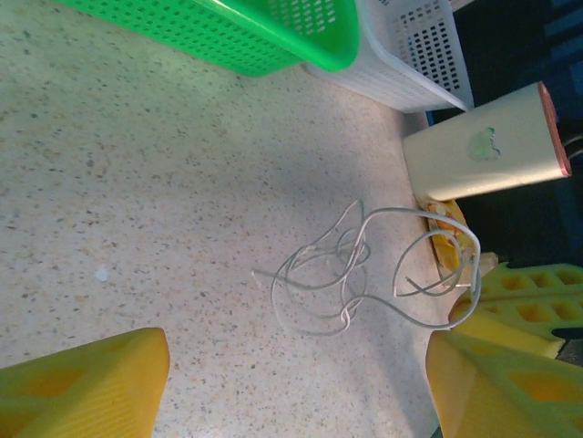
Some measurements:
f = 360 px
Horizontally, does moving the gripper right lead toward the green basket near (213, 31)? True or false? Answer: False.
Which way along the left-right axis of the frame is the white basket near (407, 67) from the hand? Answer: right
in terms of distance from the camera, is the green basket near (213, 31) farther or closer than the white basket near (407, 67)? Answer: closer
